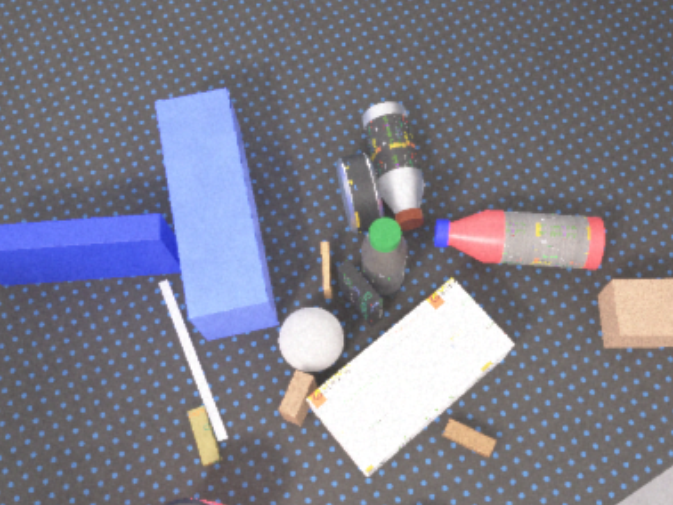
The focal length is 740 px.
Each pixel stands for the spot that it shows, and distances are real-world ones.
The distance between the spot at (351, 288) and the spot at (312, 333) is 63 millimeters.
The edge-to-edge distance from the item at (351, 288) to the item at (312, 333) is 29 millimeters.
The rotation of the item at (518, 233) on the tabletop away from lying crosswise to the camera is 5°.
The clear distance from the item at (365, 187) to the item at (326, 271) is 29 millimeters.
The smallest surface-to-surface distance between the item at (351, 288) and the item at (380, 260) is 7 millimeters.
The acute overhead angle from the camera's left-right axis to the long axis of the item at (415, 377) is 39°.
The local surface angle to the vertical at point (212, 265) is 90°.
